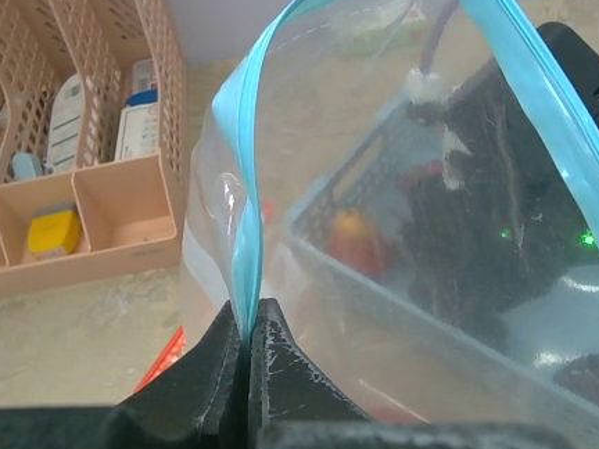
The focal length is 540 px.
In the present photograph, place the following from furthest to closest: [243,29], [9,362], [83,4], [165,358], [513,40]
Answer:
[243,29], [83,4], [9,362], [165,358], [513,40]

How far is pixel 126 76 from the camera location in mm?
679

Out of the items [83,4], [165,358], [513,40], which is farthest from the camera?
[83,4]

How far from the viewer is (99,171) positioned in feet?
1.594

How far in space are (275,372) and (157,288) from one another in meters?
0.434

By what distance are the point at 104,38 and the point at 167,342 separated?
0.393 metres

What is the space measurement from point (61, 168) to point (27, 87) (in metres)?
0.110

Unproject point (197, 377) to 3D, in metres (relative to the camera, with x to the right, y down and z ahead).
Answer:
(-0.017, 0.025, 0.089)

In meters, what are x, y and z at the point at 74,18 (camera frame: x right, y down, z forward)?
(-0.237, -0.216, 0.554)

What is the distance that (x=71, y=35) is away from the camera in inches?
21.37

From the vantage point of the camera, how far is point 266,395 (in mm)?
81

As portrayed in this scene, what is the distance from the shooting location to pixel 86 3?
60.1 cm

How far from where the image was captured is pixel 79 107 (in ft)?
1.936

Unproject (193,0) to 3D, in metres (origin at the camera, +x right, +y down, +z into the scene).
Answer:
(-0.129, -0.272, 0.647)

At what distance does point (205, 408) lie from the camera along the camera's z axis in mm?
75

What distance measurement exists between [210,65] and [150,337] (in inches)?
15.01

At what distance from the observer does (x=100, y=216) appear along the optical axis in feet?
1.697

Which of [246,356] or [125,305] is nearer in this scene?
[246,356]

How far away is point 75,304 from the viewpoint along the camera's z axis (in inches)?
19.88

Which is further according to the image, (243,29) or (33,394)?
(243,29)

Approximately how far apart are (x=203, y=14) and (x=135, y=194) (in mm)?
278

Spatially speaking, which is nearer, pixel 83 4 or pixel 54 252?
pixel 54 252

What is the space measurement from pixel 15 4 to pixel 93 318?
38.1 centimetres
